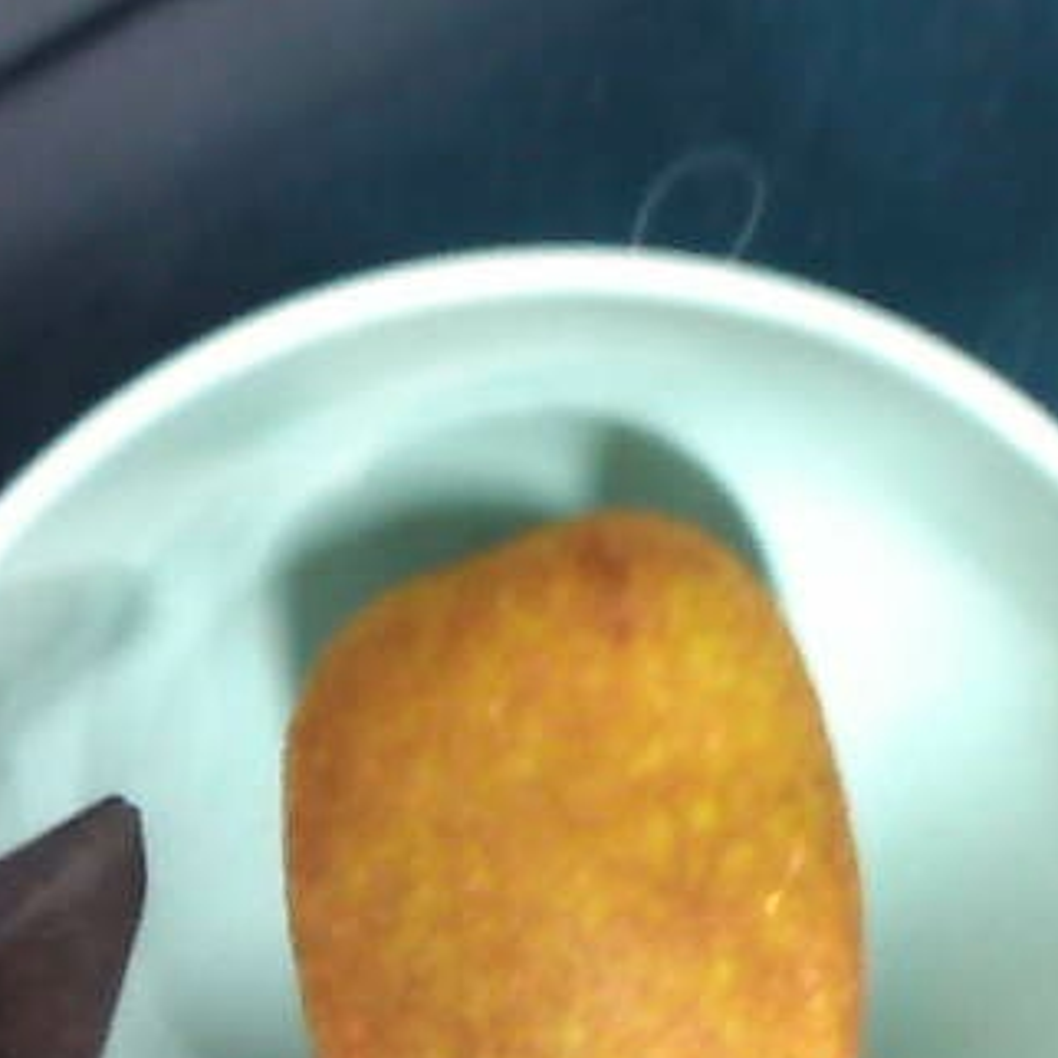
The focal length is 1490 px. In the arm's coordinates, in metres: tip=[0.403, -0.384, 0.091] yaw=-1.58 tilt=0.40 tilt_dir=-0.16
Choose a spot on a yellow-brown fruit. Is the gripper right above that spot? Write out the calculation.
Yellow-brown fruit: pixel (576, 882)
Going straight down, the gripper lands at: (675, 804)
Error right in the picture ≈ -0.009 m
Error up in the picture ≈ -0.006 m
Picture right, in the arm's axes = (cos(yaw), sin(yaw)) = (cos(-1.58), sin(-1.58)) = (-0.009, -1.000)
Picture up, in the arm's axes = (-sin(yaw), cos(yaw)) = (1.000, -0.009)
Move = error right * picture right + error up * picture up = -0.009 * (-0.009, -1.000) + (-0.006) * (1.000, -0.009) = (-0.006, 0.009) m
Goal = tip + move = (0.403, -0.384) + (-0.006, 0.009) = (0.397, -0.375) m
Distance to move = sqrt((-0.006)^2 + 0.009^2) = 0.011 m
Lined up (within 0.02 m)? 0.011 < 0.02, so yes
